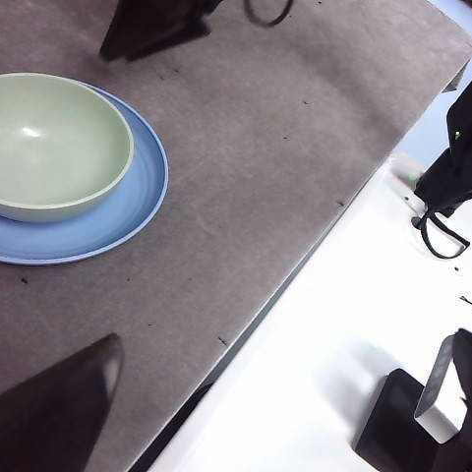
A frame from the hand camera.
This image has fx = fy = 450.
gripper advance to level with the bowl at x=47, y=138:
31 cm.
the bowl at x=47, y=138 left-right relation to gripper:
Left.
end effector to the black arm mount at x=469, y=147 axial:
37 cm.
gripper approach offset of the plate at x=116, y=210:
27 cm.
